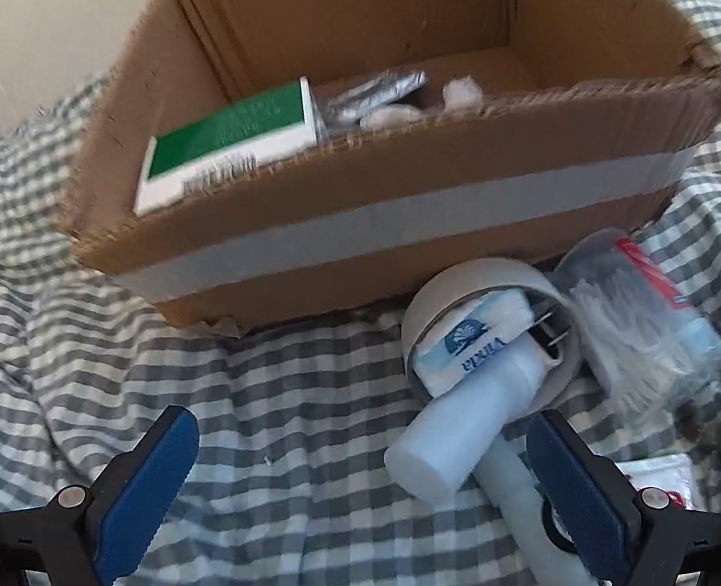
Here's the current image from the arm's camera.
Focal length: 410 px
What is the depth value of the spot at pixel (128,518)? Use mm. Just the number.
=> 65
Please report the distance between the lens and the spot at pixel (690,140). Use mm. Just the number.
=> 111
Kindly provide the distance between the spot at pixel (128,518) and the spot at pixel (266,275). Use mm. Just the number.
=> 104
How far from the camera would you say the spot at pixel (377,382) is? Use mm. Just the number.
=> 196
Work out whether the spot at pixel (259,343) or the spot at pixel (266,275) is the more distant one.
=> spot at pixel (259,343)
